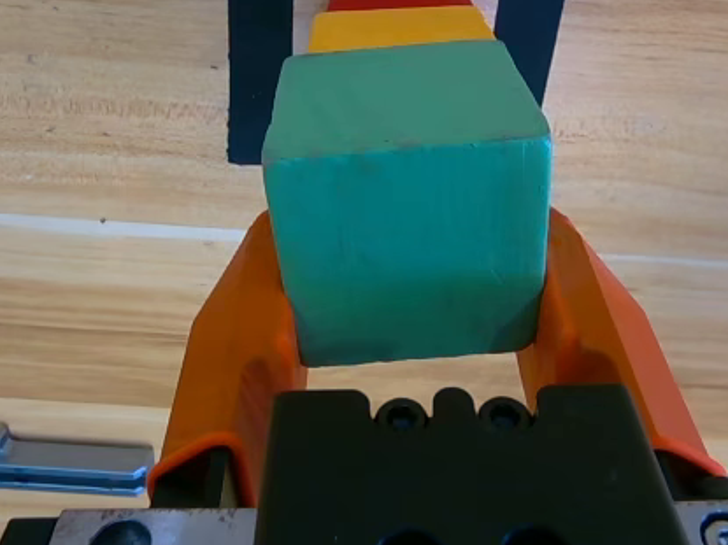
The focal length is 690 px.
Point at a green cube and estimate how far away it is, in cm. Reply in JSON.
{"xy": [409, 202], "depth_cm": 10.0}
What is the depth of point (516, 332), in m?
0.11
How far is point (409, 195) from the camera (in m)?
0.10
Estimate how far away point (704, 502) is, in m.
0.07
